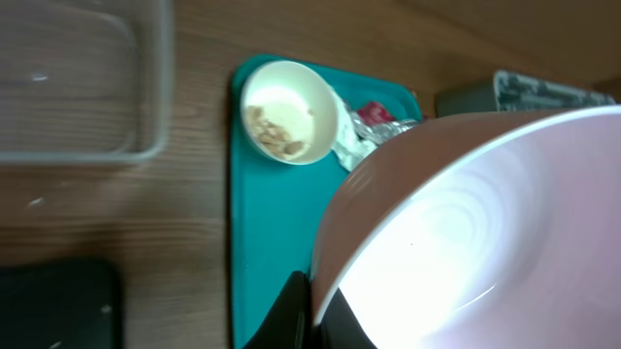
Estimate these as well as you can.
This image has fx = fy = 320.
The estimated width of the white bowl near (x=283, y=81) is 11 cm.
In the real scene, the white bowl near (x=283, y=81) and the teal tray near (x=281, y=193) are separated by 13 cm, point to point.
